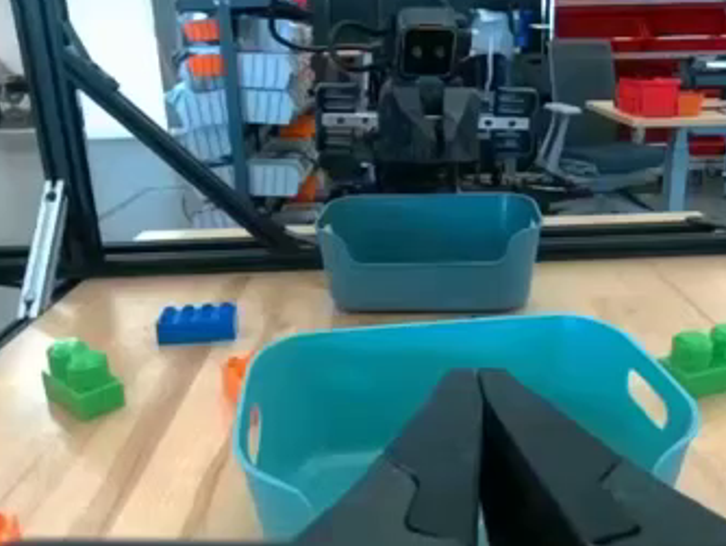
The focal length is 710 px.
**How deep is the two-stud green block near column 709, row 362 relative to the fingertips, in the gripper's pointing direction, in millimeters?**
Roughly 324 mm ahead of the tips.

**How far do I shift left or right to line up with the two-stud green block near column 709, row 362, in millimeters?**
From here, 191 mm to the right.

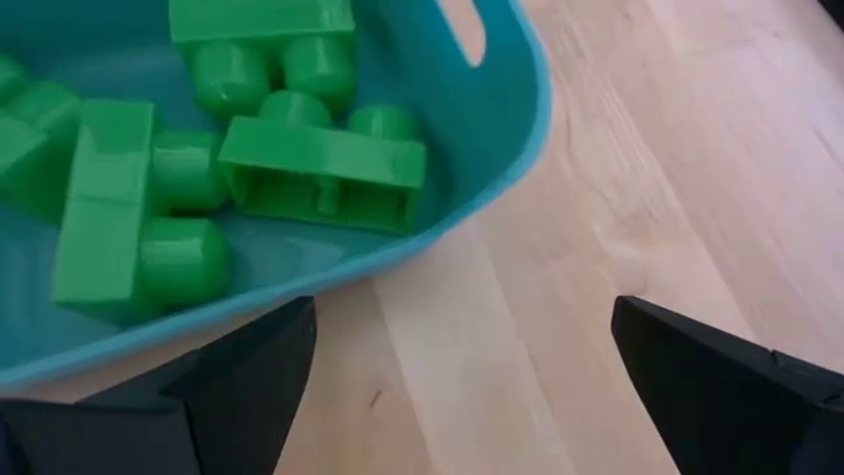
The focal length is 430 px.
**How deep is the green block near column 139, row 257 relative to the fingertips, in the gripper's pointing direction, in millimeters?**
Roughly 17 mm ahead of the tips.

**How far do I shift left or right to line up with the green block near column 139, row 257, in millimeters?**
From here, 93 mm to the left.

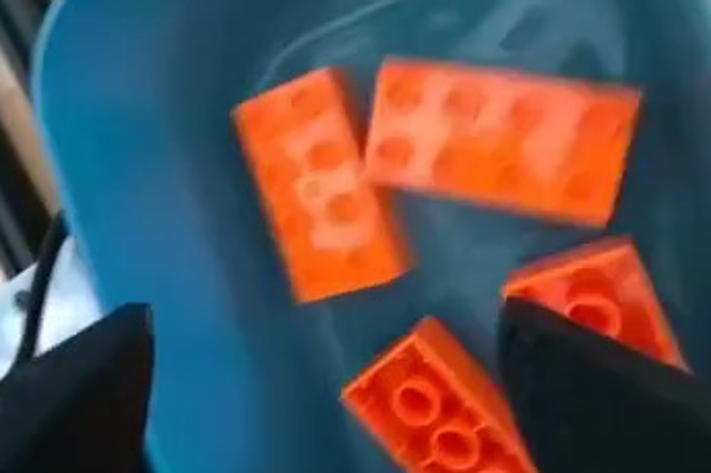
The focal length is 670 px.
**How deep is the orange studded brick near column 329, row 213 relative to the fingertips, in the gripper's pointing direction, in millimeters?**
Roughly 89 mm ahead of the tips.

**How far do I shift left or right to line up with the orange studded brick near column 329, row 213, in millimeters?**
From here, 9 mm to the right.

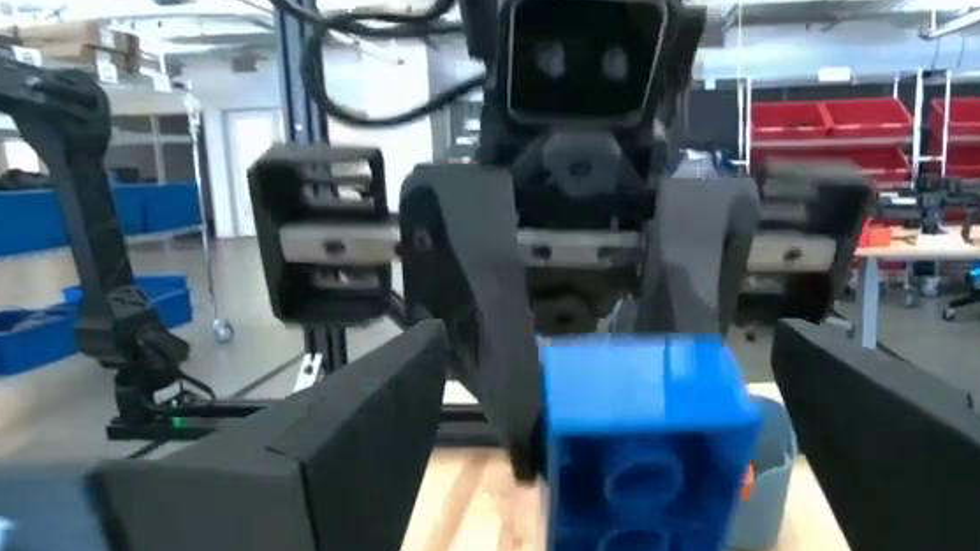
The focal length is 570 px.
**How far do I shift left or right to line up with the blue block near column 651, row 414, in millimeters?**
From here, 4 mm to the right.

